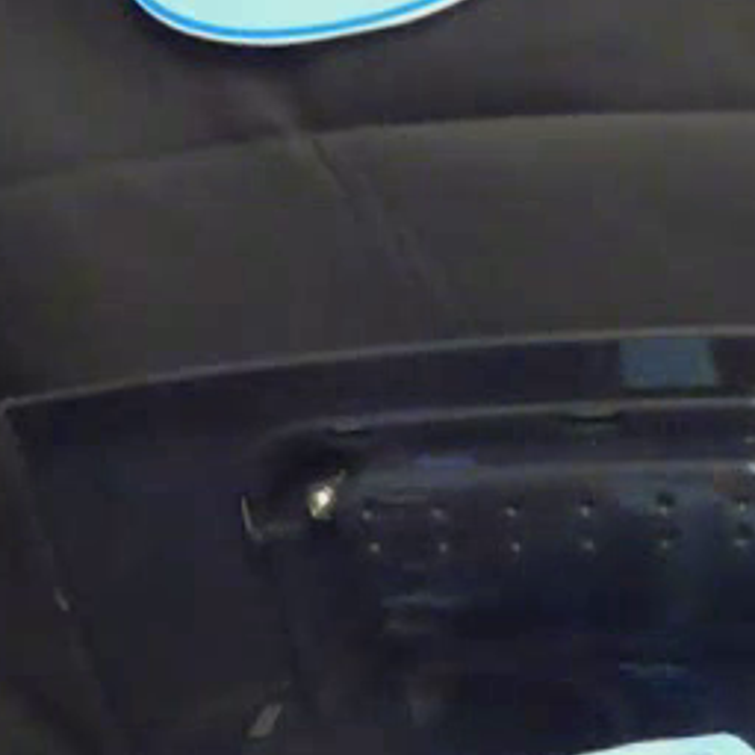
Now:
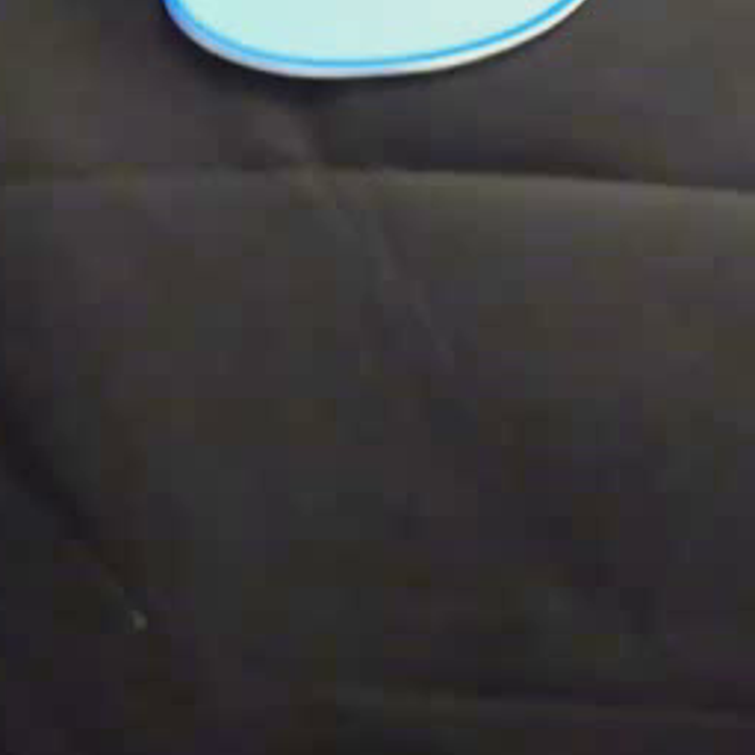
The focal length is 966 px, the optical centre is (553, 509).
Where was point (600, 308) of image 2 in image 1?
[600, 241]
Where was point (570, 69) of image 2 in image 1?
[537, 8]
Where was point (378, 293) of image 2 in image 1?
[380, 249]
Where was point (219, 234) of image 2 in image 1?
[216, 209]
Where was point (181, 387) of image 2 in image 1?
[202, 361]
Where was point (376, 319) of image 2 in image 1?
[381, 275]
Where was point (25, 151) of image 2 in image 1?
[14, 152]
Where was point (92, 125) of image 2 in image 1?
[76, 118]
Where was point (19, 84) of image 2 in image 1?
out of view
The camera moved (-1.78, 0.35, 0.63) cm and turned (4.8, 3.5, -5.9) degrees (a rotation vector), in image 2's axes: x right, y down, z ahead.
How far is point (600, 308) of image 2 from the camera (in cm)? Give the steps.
Same point in image 1: (600, 241)
Lens distortion: too large to triangulate
Estimated depth: about 54.7 cm
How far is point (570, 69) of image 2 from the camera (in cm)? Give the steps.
Same point in image 1: (537, 8)
Lens distortion: too large to triangulate
Estimated depth: about 49.7 cm
